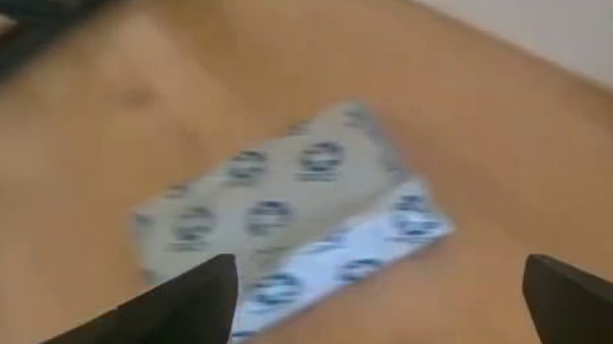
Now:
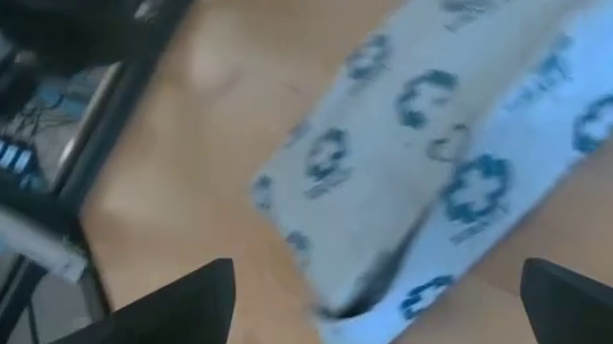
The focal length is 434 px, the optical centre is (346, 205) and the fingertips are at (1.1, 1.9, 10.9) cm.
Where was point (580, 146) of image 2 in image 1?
[345, 278]
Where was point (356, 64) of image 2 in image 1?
[236, 165]
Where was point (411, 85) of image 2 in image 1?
[262, 205]
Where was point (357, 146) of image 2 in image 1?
[216, 229]
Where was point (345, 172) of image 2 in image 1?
[203, 244]
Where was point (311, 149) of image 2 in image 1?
[183, 213]
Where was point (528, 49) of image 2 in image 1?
[328, 221]
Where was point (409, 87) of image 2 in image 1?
[260, 206]
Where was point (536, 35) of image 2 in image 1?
[335, 214]
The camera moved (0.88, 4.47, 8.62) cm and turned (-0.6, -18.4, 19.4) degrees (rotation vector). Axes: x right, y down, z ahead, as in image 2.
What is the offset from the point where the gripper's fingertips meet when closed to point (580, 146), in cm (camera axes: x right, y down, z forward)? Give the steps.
Match in image 1: (345, 278)
Lens distortion: small
Corrected for the turn = (345, 278) rotated by (0.6, 18.4, -19.4) degrees = (512, 249)
Shift in y = 249 - 146 = 103 px
Pixels from centre = 249 - 205 = 44 px
Depth = (focal length × move down - pixels from centre × move ahead) / shift = (434 × 4.47 - 44 × 8.62) / 103 = (1939.98 - 379.28) / 103 = 1560.7 / 103 = 15.2 cm
Right of the camera = (x - centre x) × depth / focal length = (580 - 346) × 15.2 / 434 = 8.2 cm
Down from the camera = (y - centre y) × depth / focal length = (146 - 205) × 15.2 / 434 = -2.1 cm
Offset = (right, down, depth) - fingertips = (8.2, -2.1, 15.2) - (1.1, 1.9, 10.9) = (7.1, -4.0, 4.3) cm
Between the fingers? no
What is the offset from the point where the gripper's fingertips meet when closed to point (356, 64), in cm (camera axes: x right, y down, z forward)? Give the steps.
Match in image 1: (236, 165)
Lens distortion: small
Corrected for the turn = (236, 165) rotated by (0.6, 18.4, -19.4) degrees = (368, 176)
Shift in y = 176 - 64 = 112 px
Pixels from centre = 176 - 205 = -29 px
Depth = (focal length × move down - pixels from centre × move ahead) / shift = (434 × 4.47 - (-29) × 8.62) / 112 = (1939.98 - (-249.98)) / 112 = 2189.96 / 112 = 19.6 cm
Right of the camera = (x - centre x) × depth / focal length = (356 - 346) × 19.6 / 434 = 0.5 cm
Down from the camera = (y - centre y) × depth / focal length = (64 - 205) × 19.6 / 434 = -6.4 cm
Offset = (right, down, depth) - fingertips = (0.5, -6.4, 19.6) - (1.1, 1.9, 10.9) = (-0.6, -8.3, 8.7) cm
Between the fingers? no
